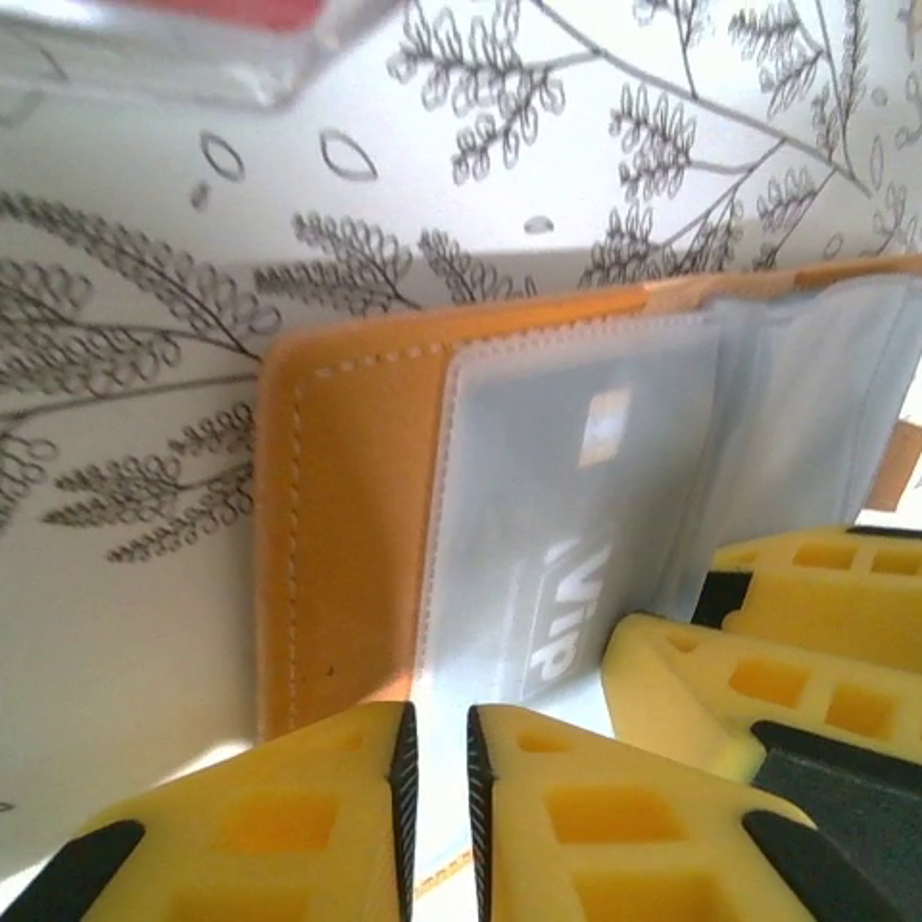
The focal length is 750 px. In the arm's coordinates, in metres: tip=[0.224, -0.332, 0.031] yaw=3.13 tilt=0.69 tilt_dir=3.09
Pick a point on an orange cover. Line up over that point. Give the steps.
Orange cover: pixel (352, 392)
Going straight down, the gripper lands at: (386, 682)
Gap right in the picture ~ -0.002 m
Gap up in the picture ~ 0.043 m
Picture right, in the arm's axes = (cos(yaw), sin(yaw)) = (cos(3.13), sin(3.13)) = (-1.000, 0.012)
Picture up, in the arm's axes = (-sin(yaw), cos(yaw)) = (-0.012, -1.000)
Move = gap right * picture right + gap up * picture up = -0.002 * (-1.000, 0.012) + 0.043 * (-0.012, -1.000) = (0.001, -0.043) m
Target = tip + move = (0.224, -0.332) + (0.001, -0.043) = (0.225, -0.375) m
Distance to move = sqrt(0.001**2 + (-0.043)**2) = 0.043 m
Lined up before the move (within 0.02 m)? 0.043 >= 0.02, so no
